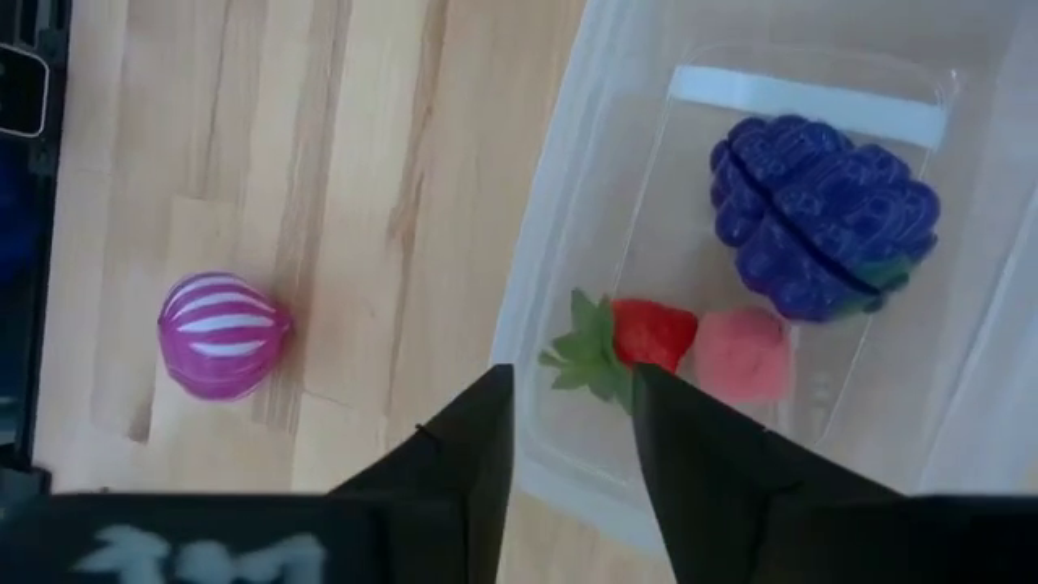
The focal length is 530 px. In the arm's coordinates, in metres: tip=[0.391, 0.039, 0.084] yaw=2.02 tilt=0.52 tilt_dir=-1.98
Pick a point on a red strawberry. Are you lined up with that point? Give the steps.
Red strawberry: pixel (643, 341)
Going straight down, the gripper lands at: (631, 351)
Offset right in the image ~ 0.007 m
Offset up in the image ~ 0.005 m
Image right, in the arm's axes = (cos(yaw), sin(yaw)) = (cos(2.02), sin(2.02)) = (-0.434, 0.901)
Image up, in the arm's axes = (-sin(yaw), cos(yaw)) = (-0.901, -0.434)
Move = offset right * image right + offset up * image up = 0.007 * (-0.434, 0.901) + 0.005 * (-0.901, -0.434) = (-0.008, 0.004) m
New position = tip + move = (0.391, 0.039) + (-0.008, 0.004) = (0.383, 0.043) m
Length of the move = sqrt((-0.008)**2 + 0.004**2) = 0.009 m
Lined up (within 0.02 m)? 0.009 < 0.02, so yes
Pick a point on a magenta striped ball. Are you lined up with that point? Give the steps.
Magenta striped ball: pixel (224, 326)
Going straight down, the gripper lands at: (631, 351)
Offset right in the image ~ -0.148 m
Offset up in the image ~ 0.008 m
Image right, in the arm's axes = (cos(yaw), sin(yaw)) = (cos(2.02), sin(2.02)) = (-0.434, 0.901)
Image up, in the arm's axes = (-sin(yaw), cos(yaw)) = (-0.901, -0.434)
Move = offset right * image right + offset up * image up = -0.148 * (-0.434, 0.901) + 0.008 * (-0.901, -0.434) = (0.057, -0.137) m
New position = tip + move = (0.391, 0.039) + (0.057, -0.137) = (0.448, -0.098) m
Length of the move = sqrt(0.057**2 + (-0.137)**2) = 0.148 m
Lined up (within 0.02 m)? 0.148 >= 0.02, so no
